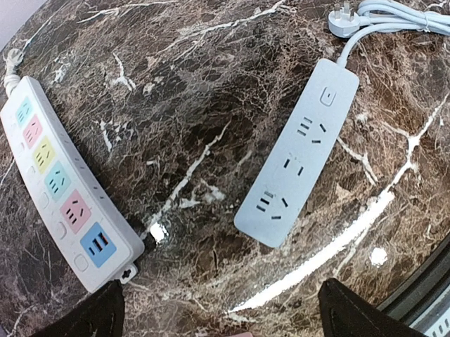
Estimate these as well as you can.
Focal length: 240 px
**Question:** Lateral shift needed to align the end effector with the long white power strip near (99, 245)?
(a) right 12 centimetres
(b) left 12 centimetres
**Answer:** b

**Question:** How far ahead of the fingertips is the long white power strip near (99, 245), measured along the gripper's pointing direction?
(a) 16 centimetres
(b) 9 centimetres
**Answer:** b

